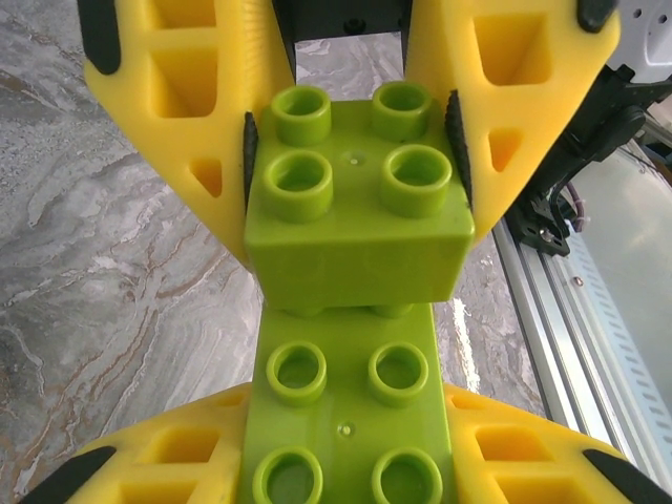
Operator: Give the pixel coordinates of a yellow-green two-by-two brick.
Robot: (357, 232)
